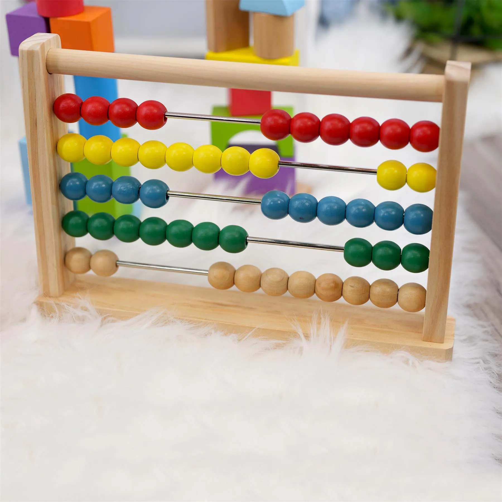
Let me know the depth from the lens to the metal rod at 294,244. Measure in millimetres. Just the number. 666
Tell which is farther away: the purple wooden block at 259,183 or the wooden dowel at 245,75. purple wooden block
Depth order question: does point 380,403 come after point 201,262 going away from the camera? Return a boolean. false
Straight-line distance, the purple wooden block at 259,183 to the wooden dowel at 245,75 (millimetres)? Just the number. 234
